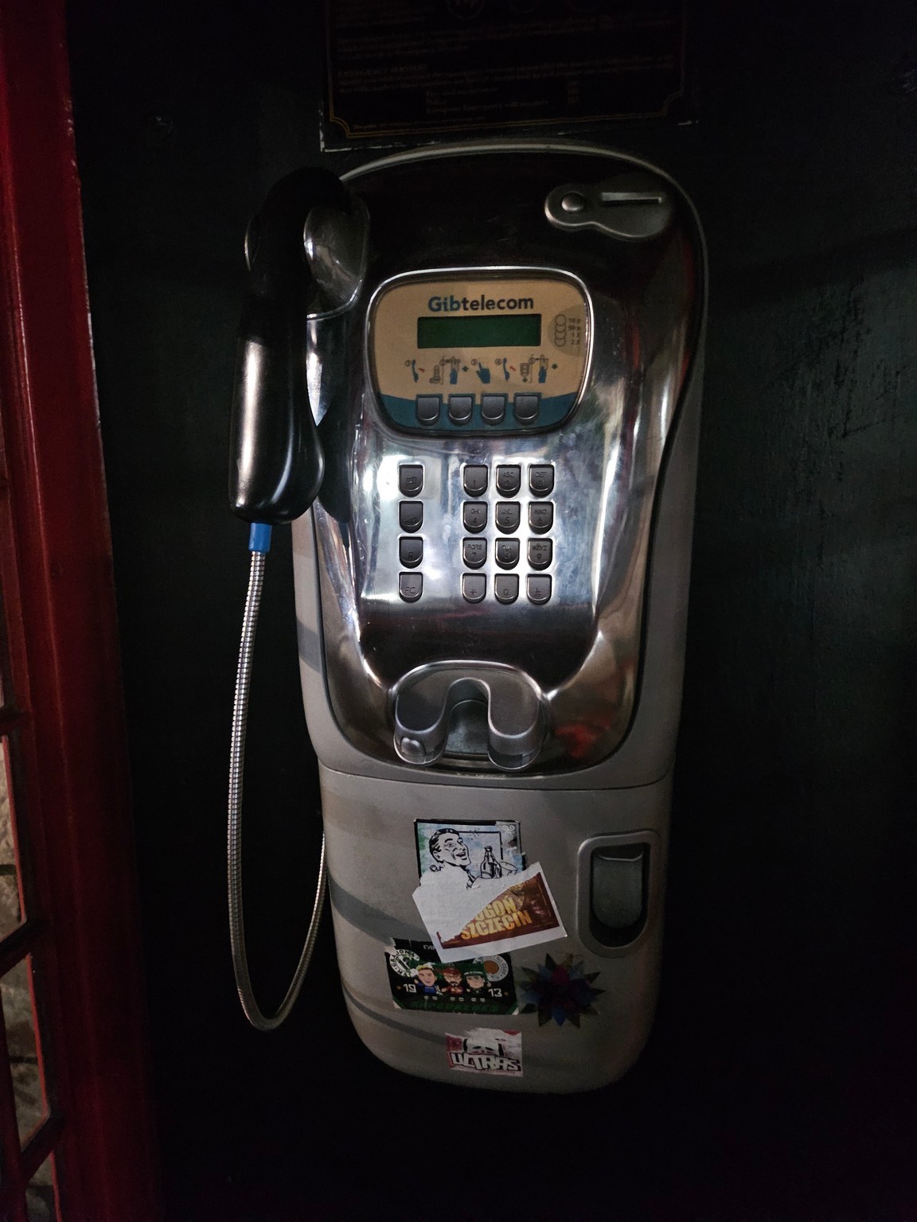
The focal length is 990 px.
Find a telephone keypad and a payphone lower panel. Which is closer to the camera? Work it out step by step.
Telephone keypad: pixel (477, 526), depth ≈ 57.3 cm
Payphone lower panel: pixel (495, 978), depth ≈ 65.6 cm
Comparison: 57.3 < 65.6
Answer: telephone keypad
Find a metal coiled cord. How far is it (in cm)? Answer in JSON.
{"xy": [237, 819], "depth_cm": 63.1}
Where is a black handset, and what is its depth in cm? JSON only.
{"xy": [276, 358], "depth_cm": 56.3}
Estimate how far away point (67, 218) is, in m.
0.74
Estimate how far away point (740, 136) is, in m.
0.67
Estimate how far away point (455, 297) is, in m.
0.57
